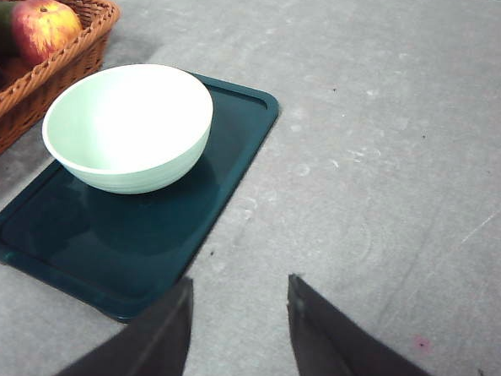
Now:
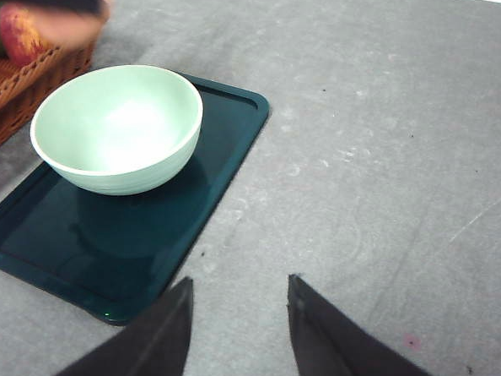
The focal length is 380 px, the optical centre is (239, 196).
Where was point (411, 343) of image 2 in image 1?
[421, 345]
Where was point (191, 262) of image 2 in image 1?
[200, 261]
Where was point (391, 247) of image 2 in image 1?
[402, 248]
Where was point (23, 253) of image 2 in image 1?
[34, 251]
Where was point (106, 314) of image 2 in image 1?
[116, 312]
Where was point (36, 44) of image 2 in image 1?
[48, 43]
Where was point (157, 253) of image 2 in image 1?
[166, 251]
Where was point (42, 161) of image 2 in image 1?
[53, 159]
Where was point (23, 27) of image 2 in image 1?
[35, 27]
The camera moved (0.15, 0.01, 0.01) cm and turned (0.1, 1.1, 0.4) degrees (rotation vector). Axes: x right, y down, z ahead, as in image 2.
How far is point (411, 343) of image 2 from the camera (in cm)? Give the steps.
Match in image 1: (421, 345)
Lens distortion: small
Corrected for the turn = (421, 345) rotated by (-0.1, -1.1, -0.4) degrees = (413, 343)
Disparity in x = 413 - 411 = 2 px, too small to triangulate
Depth by eye ≈ 25.6 cm
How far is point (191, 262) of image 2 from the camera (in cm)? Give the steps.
Match in image 1: (200, 261)
Lens distortion: small
Corrected for the turn = (200, 261) rotated by (-0.1, -1.1, -0.4) degrees = (193, 262)
Disparity in x = 193 - 191 = 2 px, too small to triangulate
Depth by eye ≈ 29.3 cm
